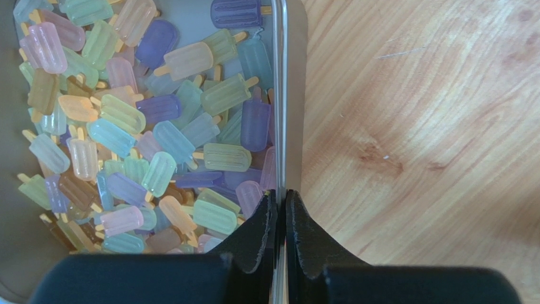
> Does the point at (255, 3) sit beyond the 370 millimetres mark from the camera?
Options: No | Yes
No
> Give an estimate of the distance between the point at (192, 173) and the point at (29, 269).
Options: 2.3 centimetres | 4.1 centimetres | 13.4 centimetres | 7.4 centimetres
13.4 centimetres
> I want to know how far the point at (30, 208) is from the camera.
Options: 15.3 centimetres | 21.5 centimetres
21.5 centimetres
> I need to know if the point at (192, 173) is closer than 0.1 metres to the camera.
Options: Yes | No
No
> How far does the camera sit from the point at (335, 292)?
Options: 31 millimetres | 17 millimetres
31 millimetres
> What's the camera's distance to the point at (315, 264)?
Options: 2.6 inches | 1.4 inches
2.6 inches
